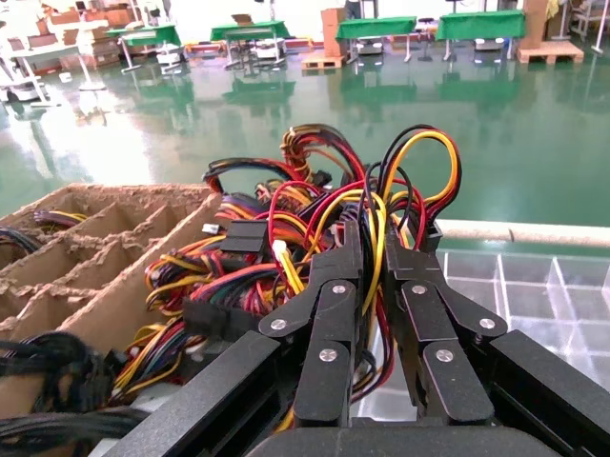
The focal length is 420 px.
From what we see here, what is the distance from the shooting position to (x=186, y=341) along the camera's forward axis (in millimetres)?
335

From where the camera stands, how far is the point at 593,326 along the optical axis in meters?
0.48

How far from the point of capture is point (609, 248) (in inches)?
21.49

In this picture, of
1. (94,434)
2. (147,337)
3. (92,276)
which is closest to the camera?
(94,434)

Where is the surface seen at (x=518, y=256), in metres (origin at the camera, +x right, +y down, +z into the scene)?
(0.300, 0.039, 0.557)

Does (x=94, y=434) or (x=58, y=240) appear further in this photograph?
(x=58, y=240)

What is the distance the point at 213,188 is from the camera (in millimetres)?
545

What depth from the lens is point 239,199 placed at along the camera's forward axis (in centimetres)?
44.3

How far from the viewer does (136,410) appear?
0.893 ft

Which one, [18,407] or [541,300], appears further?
[541,300]

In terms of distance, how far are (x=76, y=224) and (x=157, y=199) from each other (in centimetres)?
10.5

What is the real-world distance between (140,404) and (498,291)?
1.510 ft

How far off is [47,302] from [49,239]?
0.14 m

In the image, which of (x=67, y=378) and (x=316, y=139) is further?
(x=316, y=139)

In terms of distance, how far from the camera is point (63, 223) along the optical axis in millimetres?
571

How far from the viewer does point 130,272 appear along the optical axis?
0.41 meters

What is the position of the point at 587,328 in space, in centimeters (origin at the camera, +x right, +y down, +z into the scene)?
(34.4, 12.3, 47.3)

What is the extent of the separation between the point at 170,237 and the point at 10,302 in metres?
0.18

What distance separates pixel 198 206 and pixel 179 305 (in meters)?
0.27

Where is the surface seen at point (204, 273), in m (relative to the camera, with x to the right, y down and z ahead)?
(-0.071, 0.033, 0.306)

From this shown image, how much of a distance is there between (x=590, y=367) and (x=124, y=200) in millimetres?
632

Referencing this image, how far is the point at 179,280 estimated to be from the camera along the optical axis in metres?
0.31

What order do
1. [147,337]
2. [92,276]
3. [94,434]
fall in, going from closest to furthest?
[94,434] < [147,337] < [92,276]
